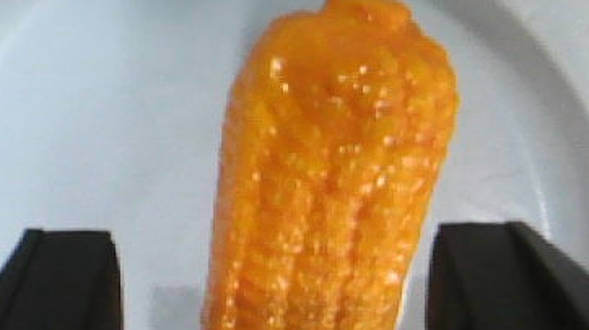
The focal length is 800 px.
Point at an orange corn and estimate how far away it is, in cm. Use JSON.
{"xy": [344, 99], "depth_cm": 13.4}
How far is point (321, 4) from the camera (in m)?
0.19
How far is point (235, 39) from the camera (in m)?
0.19
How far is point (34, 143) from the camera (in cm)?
20.8
